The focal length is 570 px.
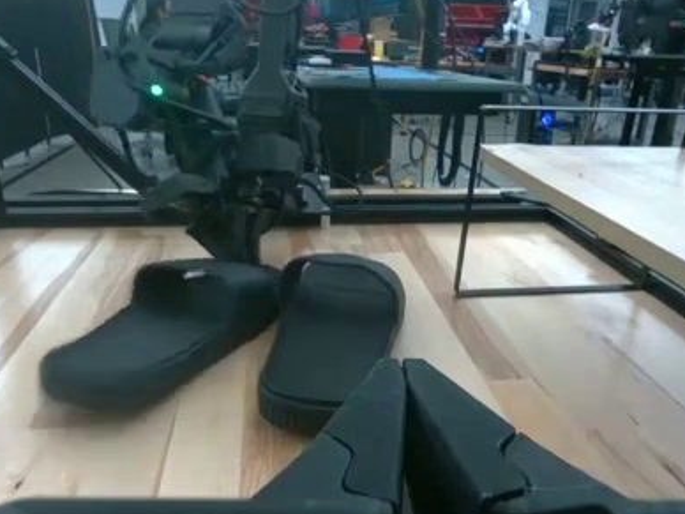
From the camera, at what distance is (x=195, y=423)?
14.75 inches

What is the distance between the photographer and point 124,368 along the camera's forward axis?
1.218 feet

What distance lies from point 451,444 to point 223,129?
49.8 cm

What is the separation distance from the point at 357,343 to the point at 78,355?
19.3 cm

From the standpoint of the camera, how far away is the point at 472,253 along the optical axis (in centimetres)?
68.7

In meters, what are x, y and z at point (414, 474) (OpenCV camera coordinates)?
(0.011, 0.033, 0.086)

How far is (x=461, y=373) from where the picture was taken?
1.439 ft

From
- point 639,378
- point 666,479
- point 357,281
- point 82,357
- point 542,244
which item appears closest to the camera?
point 666,479

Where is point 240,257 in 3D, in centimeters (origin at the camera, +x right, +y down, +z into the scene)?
(-9.5, 0.0, 54.2)

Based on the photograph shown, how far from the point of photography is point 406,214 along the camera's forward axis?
79.4 cm

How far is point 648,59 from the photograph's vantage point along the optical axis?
10.864 ft

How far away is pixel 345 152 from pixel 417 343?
0.79 metres

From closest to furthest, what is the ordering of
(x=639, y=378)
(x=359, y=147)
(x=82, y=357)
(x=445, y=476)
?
1. (x=445, y=476)
2. (x=82, y=357)
3. (x=639, y=378)
4. (x=359, y=147)

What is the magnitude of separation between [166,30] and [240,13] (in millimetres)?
75

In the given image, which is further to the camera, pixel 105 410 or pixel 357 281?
pixel 357 281

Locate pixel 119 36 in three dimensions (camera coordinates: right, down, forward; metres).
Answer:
(-0.186, -0.183, 0.487)

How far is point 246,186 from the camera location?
53.9 centimetres

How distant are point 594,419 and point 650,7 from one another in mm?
3641

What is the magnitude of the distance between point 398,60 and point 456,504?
60.69 inches

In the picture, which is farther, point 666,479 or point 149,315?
point 149,315

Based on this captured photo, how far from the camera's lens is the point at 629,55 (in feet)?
10.95

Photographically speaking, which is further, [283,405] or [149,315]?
[149,315]

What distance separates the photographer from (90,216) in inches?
29.29
